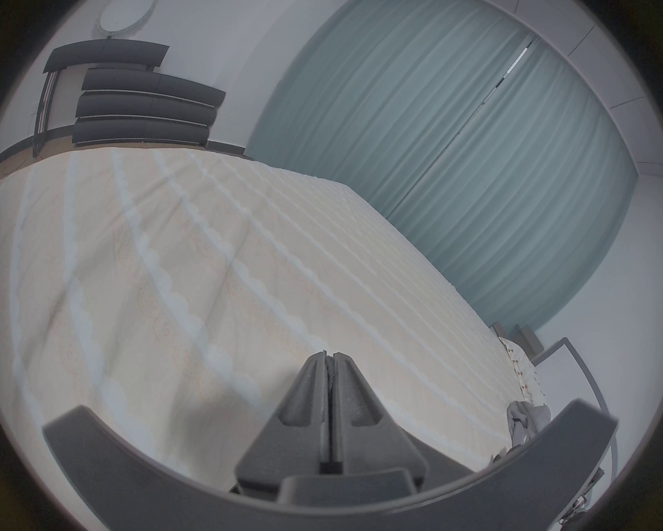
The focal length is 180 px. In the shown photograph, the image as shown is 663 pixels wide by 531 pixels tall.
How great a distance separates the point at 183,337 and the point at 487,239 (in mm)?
1567

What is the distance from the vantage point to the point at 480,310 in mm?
1191

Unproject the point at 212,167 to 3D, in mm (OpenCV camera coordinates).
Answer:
(-235, -196, 290)

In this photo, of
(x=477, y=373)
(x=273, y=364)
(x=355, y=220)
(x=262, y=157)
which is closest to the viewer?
(x=273, y=364)

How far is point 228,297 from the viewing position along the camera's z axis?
0.148 metres

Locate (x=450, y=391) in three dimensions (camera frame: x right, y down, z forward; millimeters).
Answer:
(205, 217, 233)

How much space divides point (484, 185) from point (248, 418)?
1543 mm

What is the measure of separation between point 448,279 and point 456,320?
0.860 meters

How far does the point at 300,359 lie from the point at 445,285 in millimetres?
900

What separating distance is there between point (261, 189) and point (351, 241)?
0.762ft

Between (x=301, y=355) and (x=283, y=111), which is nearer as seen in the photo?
(x=301, y=355)

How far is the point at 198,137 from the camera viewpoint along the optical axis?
3.903ft

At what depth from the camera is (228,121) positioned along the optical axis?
52.41 inches

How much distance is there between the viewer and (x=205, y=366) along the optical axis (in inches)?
3.92

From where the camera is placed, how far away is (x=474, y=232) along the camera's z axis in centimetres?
106.1

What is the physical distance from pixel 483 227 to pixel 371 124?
1112 mm

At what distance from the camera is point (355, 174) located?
4.232ft

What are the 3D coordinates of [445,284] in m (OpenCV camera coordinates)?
(0.580, 0.094, 0.815)

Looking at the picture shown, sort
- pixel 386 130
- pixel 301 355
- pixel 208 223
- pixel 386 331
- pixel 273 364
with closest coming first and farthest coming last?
1. pixel 273 364
2. pixel 301 355
3. pixel 208 223
4. pixel 386 331
5. pixel 386 130

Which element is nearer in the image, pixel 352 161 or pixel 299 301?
pixel 299 301

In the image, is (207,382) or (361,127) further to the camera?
(361,127)

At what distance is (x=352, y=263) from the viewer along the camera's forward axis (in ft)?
1.110

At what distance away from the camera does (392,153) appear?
113.4 centimetres
